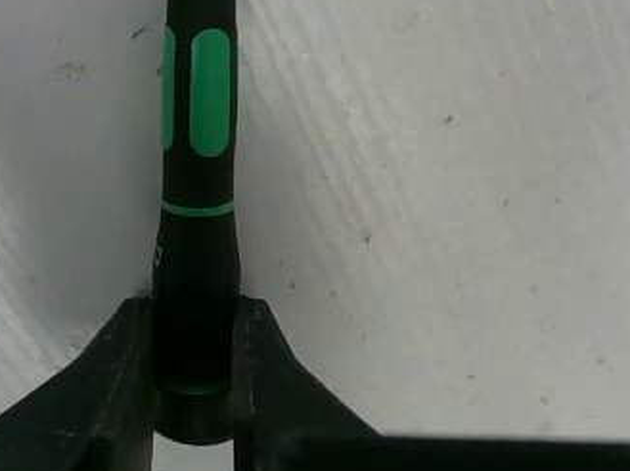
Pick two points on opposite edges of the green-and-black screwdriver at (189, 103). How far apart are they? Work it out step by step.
Physical size: about 1.2 cm
Endpoints: (163, 103), (236, 103)
Size in the image = 236 - 163 = 73 px
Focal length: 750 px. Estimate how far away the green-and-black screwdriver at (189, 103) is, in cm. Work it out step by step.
Distance from the camera = focal length * physical size / size in the image = 750 * 1.2 / 73 = 12.3 cm
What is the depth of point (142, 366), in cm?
11.2
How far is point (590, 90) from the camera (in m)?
0.147
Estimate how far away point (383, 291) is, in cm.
15.7
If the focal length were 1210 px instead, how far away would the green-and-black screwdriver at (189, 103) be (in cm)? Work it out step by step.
Distance from the camera = focal length * physical size / size in the image = 1210 * 1.2 / 73 = 19.9 cm
